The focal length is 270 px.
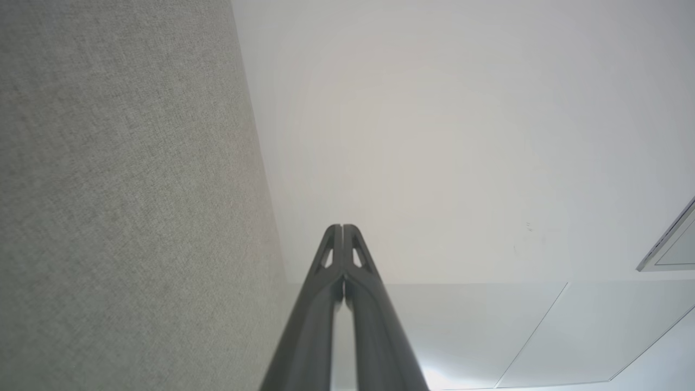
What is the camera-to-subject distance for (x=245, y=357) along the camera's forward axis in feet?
1.050

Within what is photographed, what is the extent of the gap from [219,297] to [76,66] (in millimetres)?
218

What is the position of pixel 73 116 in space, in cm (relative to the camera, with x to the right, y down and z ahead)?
(-13.7, -3.5, 12.6)

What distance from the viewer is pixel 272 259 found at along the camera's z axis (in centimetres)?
44.7

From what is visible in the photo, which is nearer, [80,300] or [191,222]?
[80,300]

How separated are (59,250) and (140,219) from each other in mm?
48

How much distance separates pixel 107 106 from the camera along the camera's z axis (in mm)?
144

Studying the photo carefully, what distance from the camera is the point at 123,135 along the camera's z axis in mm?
155

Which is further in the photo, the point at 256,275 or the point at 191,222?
the point at 256,275

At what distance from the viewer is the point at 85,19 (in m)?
0.130

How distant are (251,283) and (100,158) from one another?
249mm

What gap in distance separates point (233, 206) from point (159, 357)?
151 mm

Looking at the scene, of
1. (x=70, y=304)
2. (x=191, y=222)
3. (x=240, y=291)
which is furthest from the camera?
(x=240, y=291)

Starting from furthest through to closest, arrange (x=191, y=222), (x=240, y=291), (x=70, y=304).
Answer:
1. (x=240, y=291)
2. (x=191, y=222)
3. (x=70, y=304)

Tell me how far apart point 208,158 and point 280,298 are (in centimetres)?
34.5

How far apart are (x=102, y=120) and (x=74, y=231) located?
6.1 cm

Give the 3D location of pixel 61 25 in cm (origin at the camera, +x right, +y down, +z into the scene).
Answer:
(-13.8, -7.7, 11.8)

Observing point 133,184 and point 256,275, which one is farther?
point 256,275

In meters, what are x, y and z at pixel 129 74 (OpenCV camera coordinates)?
(-0.135, -0.069, 0.159)

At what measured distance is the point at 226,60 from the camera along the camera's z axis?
295mm

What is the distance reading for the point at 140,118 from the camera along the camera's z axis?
6.62 inches

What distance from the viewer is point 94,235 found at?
137 millimetres

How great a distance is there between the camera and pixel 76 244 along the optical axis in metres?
0.127
